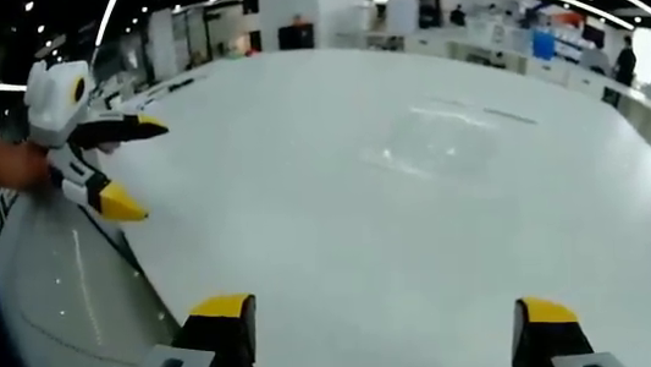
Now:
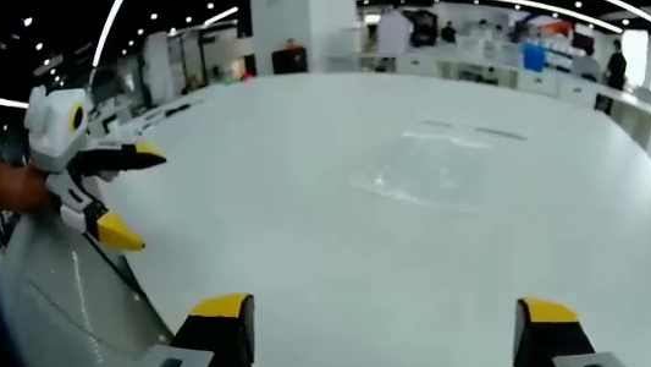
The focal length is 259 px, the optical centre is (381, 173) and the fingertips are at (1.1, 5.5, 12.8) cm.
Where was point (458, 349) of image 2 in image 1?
[461, 336]
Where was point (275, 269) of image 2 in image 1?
[279, 246]
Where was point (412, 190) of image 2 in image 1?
[419, 165]
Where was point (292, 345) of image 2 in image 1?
[295, 328]
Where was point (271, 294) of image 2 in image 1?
[275, 272]
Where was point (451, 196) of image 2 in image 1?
[457, 174]
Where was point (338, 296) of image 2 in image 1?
[344, 275]
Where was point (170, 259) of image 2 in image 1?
[172, 232]
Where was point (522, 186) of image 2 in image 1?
[529, 170]
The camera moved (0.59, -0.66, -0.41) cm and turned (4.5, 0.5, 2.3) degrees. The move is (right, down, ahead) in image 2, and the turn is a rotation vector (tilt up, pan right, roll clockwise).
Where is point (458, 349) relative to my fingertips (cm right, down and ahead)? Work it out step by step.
Match in image 1: (461, 336)
Lens distortion: too large to triangulate
Depth: about 14.8 cm
Right of the camera: about 5.5 cm
Down from the camera: about 12.6 cm
From the fingertips = (right, down, depth) - fingertips = (5.5, 12.6, 14.8) - (1.1, 5.5, 12.8) = (4.4, 7.1, 2.0) cm
Between the fingers? no
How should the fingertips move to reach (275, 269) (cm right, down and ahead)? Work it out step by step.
Match in image 1: (279, 246)
Lens distortion: too large to triangulate
Depth: about 21.0 cm
Right of the camera: about -9.6 cm
Down from the camera: about 8.8 cm
From the fingertips = (right, down, depth) - fingertips = (-9.6, 8.8, 21.0) - (1.1, 5.5, 12.8) = (-10.7, 3.3, 8.2) cm
Between the fingers? no
